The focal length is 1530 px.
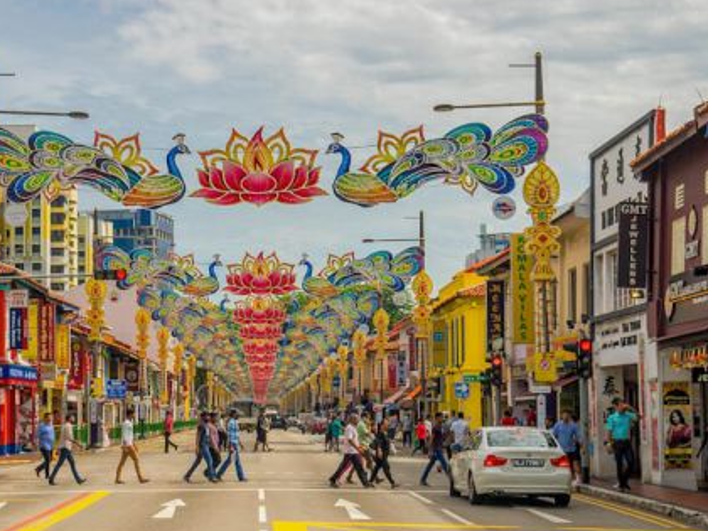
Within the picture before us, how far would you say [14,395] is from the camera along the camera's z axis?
62.0 meters

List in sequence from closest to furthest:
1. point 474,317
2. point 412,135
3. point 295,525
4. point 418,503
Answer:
point 295,525 < point 418,503 < point 412,135 < point 474,317

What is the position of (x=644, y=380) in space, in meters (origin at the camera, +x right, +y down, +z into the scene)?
(7.03, 2.77, 37.70)

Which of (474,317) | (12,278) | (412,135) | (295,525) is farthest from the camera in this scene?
(474,317)

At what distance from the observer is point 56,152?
36435 millimetres

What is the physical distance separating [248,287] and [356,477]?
69.0 ft

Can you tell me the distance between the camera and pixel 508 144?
3572 centimetres

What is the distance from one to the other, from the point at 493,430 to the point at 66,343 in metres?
48.2

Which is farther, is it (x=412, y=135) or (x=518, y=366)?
(x=518, y=366)

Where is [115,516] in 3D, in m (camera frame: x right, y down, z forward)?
(-4.00, 4.21, 25.55)

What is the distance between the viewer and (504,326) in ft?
190

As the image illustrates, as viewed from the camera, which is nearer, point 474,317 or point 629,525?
point 629,525

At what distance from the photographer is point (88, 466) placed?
1899 inches

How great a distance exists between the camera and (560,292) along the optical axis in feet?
166

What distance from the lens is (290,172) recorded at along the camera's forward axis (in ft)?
119

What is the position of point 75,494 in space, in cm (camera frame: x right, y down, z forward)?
(-587, 483, 3205)

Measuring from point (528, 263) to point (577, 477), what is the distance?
978cm

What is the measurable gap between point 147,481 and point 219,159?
8.16 meters

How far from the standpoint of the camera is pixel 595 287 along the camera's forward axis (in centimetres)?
4427

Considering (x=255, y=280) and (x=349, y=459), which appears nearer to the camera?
(x=349, y=459)

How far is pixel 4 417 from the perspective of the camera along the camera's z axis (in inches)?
2394

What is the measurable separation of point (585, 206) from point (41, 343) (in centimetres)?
3019

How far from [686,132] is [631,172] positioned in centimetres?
692
